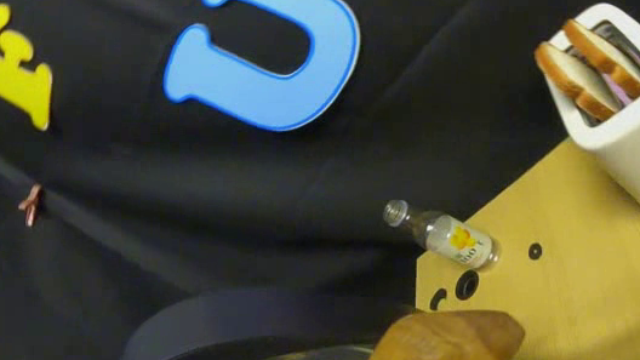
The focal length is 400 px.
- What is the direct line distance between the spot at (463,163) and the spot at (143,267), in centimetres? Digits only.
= 85.6
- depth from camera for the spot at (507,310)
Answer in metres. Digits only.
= 0.483
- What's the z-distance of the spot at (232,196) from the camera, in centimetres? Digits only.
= 75.4
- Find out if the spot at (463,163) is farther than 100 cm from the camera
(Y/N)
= N
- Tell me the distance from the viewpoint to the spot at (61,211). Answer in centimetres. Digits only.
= 90.5
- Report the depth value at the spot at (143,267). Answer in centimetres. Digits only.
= 96.3
